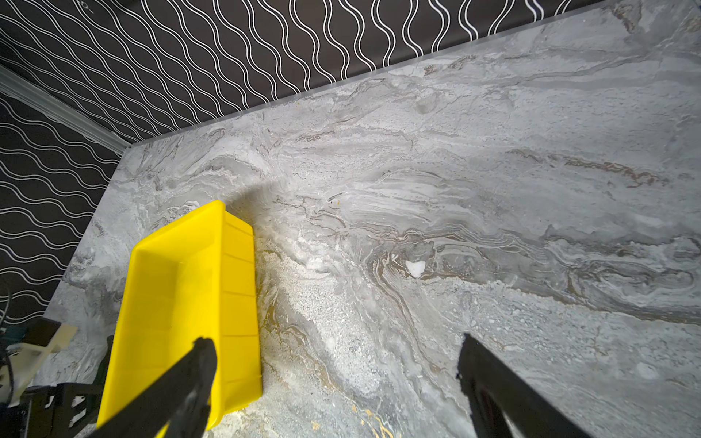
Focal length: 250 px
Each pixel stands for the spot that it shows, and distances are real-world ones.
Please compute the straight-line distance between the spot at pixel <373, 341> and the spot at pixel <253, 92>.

52.2cm

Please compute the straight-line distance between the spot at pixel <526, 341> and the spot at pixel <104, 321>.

66.6cm

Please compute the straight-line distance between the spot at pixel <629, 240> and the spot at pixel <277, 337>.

37.2cm

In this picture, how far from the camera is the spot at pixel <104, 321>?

Maybe 46.2cm.

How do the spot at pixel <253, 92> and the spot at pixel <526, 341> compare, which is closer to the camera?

The nearer one is the spot at pixel <526, 341>.

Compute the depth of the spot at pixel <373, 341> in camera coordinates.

26.8cm, roughly.

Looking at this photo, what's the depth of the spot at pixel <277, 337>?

31.4cm.

